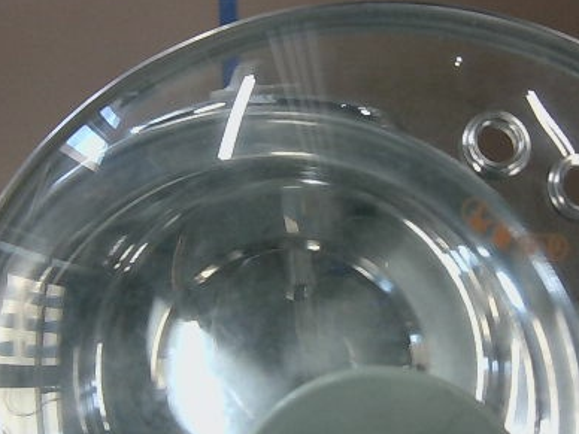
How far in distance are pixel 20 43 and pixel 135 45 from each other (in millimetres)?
64

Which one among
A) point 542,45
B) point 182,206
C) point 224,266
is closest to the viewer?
point 542,45

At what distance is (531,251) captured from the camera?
0.25m

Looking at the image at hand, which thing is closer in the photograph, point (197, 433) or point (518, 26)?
point (518, 26)

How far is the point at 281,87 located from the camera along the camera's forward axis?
22.0cm

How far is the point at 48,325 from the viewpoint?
8.90 inches

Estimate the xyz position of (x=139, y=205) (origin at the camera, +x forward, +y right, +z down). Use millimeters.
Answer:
(234, -50, -4)

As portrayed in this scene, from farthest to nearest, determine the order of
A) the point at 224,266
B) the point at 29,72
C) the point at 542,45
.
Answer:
the point at 29,72
the point at 224,266
the point at 542,45

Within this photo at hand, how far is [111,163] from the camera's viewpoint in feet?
0.71

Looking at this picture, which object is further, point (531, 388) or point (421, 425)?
point (531, 388)

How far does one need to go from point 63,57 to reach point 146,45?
47 mm

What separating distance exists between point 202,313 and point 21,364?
73mm

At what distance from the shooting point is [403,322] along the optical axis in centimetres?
28.9

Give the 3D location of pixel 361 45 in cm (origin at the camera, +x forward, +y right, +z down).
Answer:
(21.0, 2.2, -5.2)

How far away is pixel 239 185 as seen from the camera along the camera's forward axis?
24.6 centimetres

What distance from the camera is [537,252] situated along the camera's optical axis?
9.97 inches

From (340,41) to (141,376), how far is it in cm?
14.3

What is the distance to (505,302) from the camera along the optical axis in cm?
26.4

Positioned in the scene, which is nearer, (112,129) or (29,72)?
(112,129)

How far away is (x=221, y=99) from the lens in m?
0.22

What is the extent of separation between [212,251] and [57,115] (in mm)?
173

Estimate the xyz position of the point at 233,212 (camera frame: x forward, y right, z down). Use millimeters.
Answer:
(256, -21, -2)

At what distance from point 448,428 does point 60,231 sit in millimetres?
132
